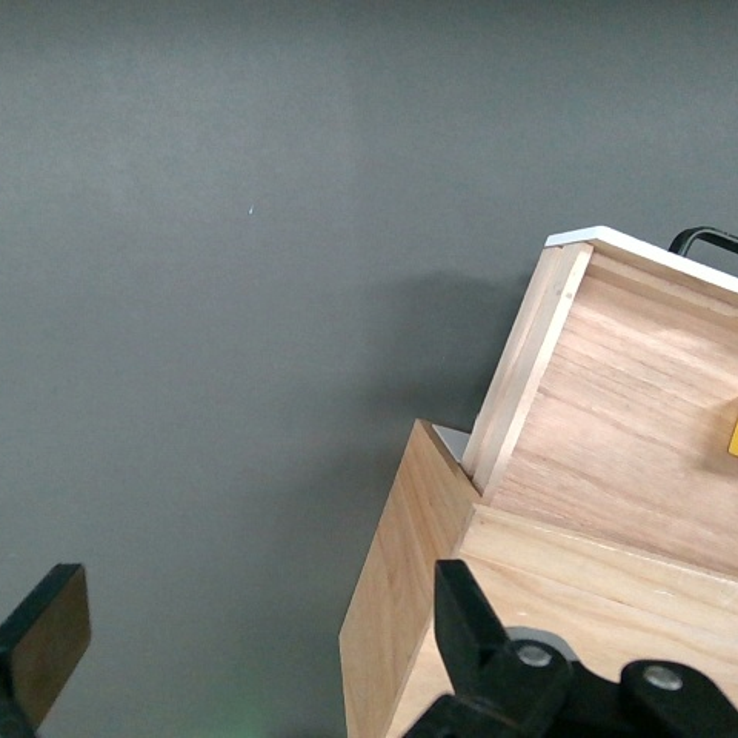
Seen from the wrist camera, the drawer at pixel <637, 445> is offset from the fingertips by 27.2 cm to the right.
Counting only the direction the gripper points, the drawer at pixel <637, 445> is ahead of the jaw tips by 29.9 cm.
